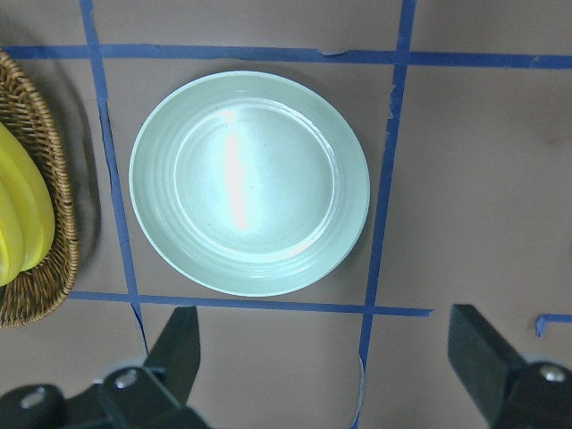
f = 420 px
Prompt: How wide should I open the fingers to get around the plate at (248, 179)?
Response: About 8 inches.

